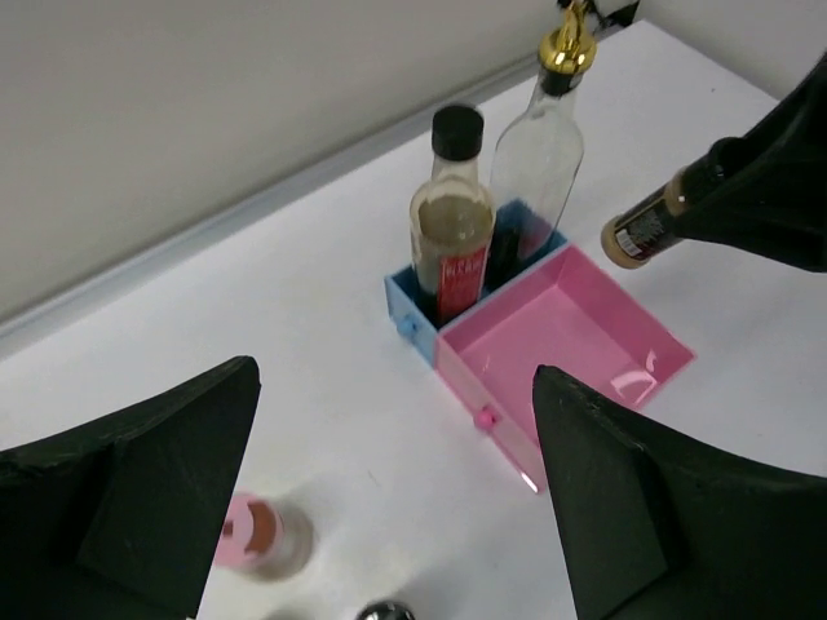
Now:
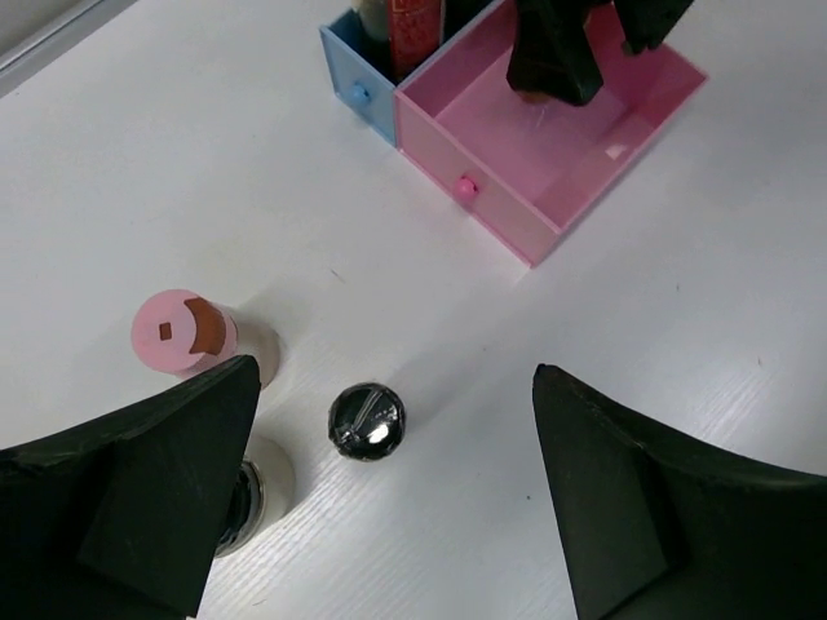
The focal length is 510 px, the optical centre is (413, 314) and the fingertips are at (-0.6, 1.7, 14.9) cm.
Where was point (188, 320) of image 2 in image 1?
[248, 521]
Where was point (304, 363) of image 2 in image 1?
[332, 556]
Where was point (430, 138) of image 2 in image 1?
[461, 375]
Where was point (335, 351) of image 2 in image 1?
[360, 550]
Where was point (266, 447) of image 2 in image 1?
out of view
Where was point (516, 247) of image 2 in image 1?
[525, 472]
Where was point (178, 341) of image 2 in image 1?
[237, 539]
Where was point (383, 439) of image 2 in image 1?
out of view
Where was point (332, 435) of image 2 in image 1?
out of view
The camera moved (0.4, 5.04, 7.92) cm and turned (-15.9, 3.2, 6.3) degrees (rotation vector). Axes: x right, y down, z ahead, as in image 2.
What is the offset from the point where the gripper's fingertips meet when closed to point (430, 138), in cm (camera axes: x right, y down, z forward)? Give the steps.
Same point in image 1: (461, 375)
Lens distortion: small
Without the rotation = (461, 375) rotated by (15.9, -3.2, -6.3) degrees = (431, 229)
Disparity in y = 229 − 138 = 91 px
Pixels from centre = 229 − 314 = -85 px
Depth = (focal length × move down − pixels from centre × move ahead) / disparity = (510 × 5.04 − (-85) × 7.92) / 91 = (2570.4 − (-673.2)) / 91 = 3243.6 / 91 = 35.6 cm
Right of the camera = (x − centre x) × depth / focal length = (430 − 413) × 35.6 / 510 = 1.2 cm
Down from the camera = (y − centre y) × depth / focal length = (138 − 314) × 35.6 / 510 = -12.3 cm
Offset = (right, down, depth) − fingertips = (1.2, -12.3, 35.6) − (-0.6, 1.7, 14.9) = (1.8, -14.0, 20.7) cm
If I closed now, would that point be between the fingertips? no
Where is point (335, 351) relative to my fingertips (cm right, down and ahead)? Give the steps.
Same point in image 1: (360, 550)
Lens distortion: small
Without the rotation = (360, 550) rotated by (15.9, -3.2, -6.3) degrees = (353, 401)
Disparity in y = 401 − 351 = 50 px
Pixels from centre = 401 − 314 = 87 px
Depth = (focal length × move down − pixels from centre × move ahead) / disparity = (510 × 5.04 − 87 × 7.92) / 50 = (2570.4 − 689.04) / 50 = 1881.36 / 50 = 37.6 cm
Right of the camera = (x − centre x) × depth / focal length = (335 − 413) × 37.6 / 510 = -5.8 cm
Down from the camera = (y − centre y) × depth / focal length = (351 − 314) × 37.6 / 510 = 2.7 cm
Offset = (right, down, depth) − fingertips = (-5.8, 2.7, 37.6) − (-0.6, 1.7, 14.9) = (-5.2, 1.0, 22.7) cm
If I closed now, would that point be between the fingertips? no
